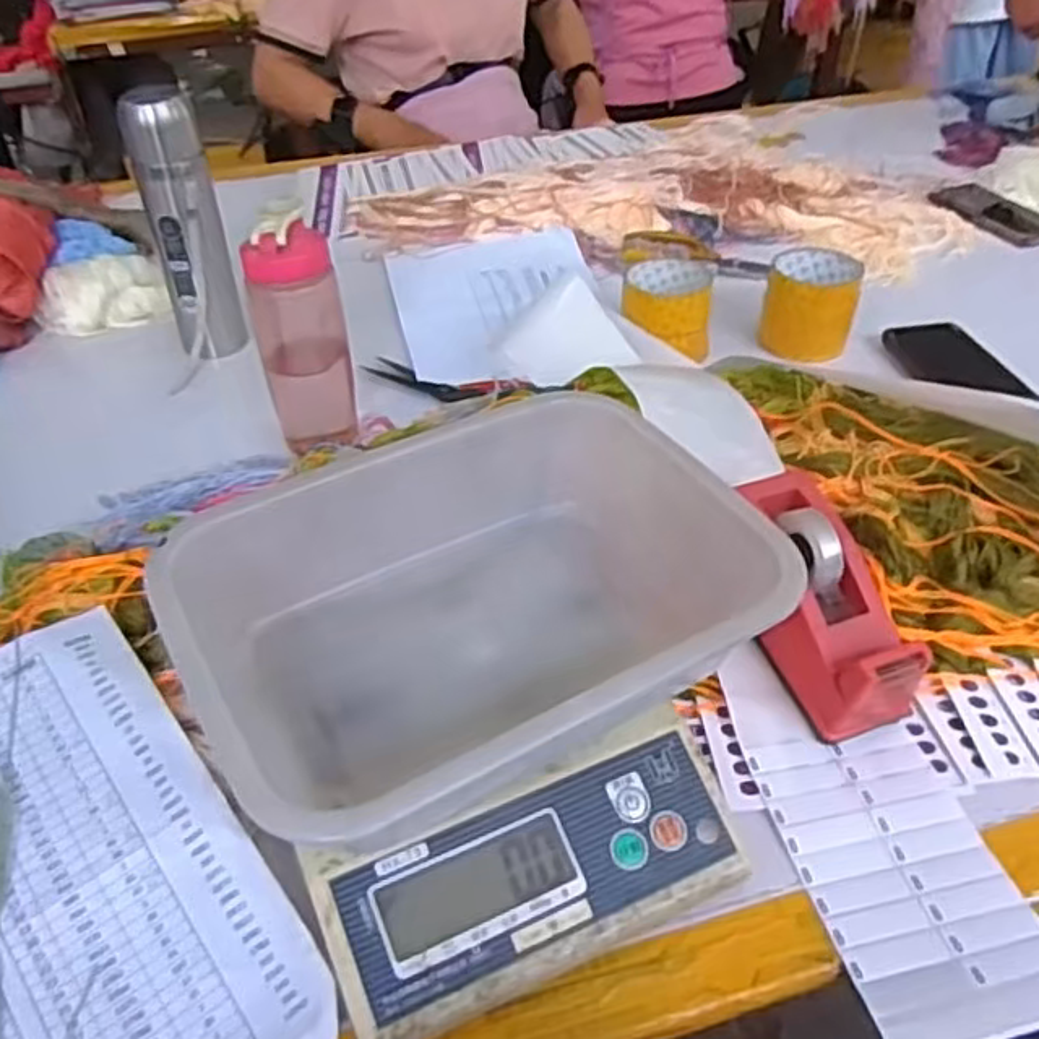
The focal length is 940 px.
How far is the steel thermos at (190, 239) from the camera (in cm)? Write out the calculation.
Edge pixels: (154, 86), (209, 361)
Real size across the line of sight ≈ 25.1 cm
Apparent size = √((209 − 154)² + (361 − 86)²) = 280 px
Distance from the camera = focal length × real size ÷ apparent size = 940 × 25.1 ÷ 280 = 84.3 cm
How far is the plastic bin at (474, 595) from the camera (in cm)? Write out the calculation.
Edge pixels: (215, 765), (786, 532)
Real size across the line of sight ≈ 31.2 cm
Apparent size = √((786 − 215)² + (765 − 532)²) = 617 px
Distance from the camera = focal length × real size ÷ apparent size = 940 × 31.2 ÷ 617 = 47.5 cm
